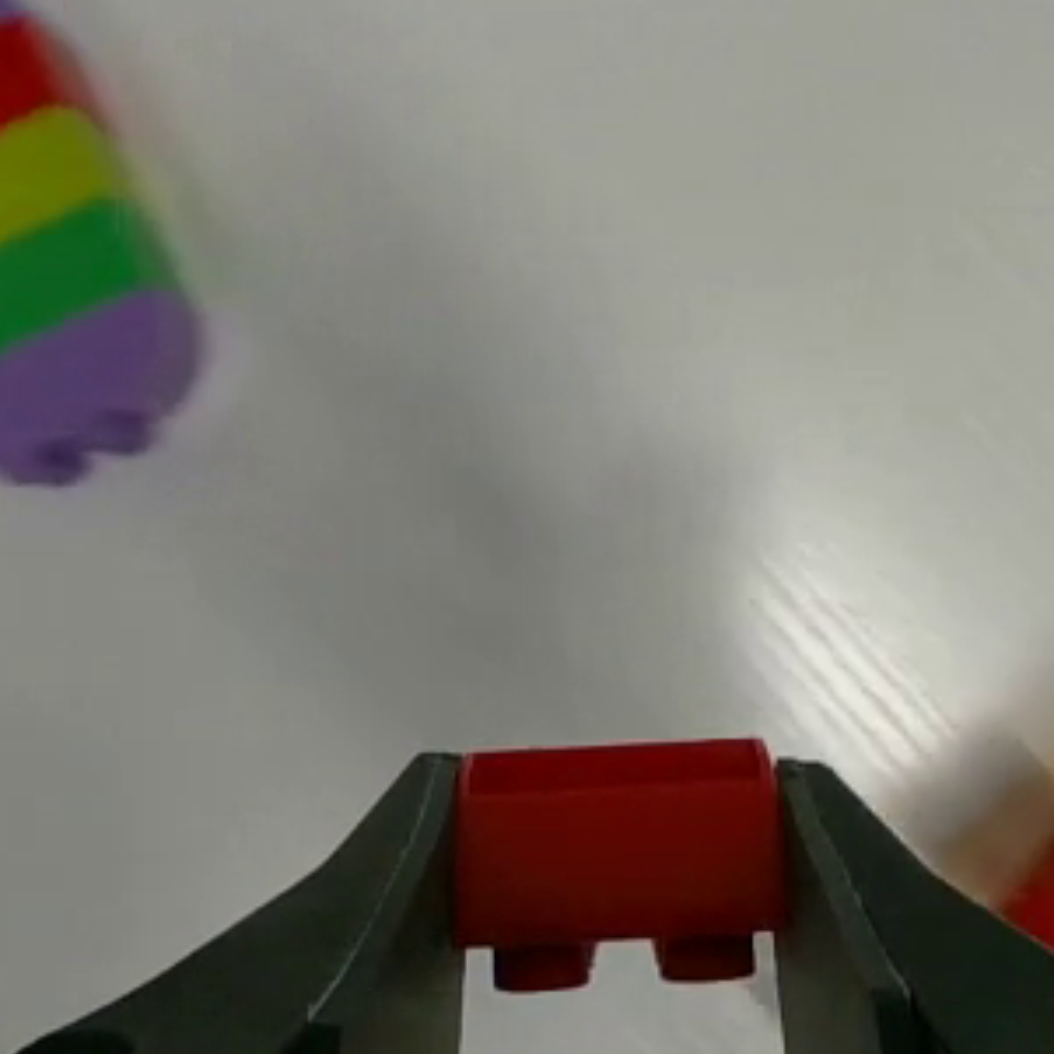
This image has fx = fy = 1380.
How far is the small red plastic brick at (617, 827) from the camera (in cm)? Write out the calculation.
True size: about 1.8 cm
Endpoints: (613, 749), (623, 941)
Apparent size = sqrt((623 - 613)^2 + (941 - 749)^2) = 192 px
Distance from the camera = focal length * true size / apparent size = 1380 * 1.8 / 192 = 12.9 cm
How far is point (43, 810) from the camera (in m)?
0.306
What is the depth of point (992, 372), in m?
0.300
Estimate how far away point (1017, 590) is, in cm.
30.2
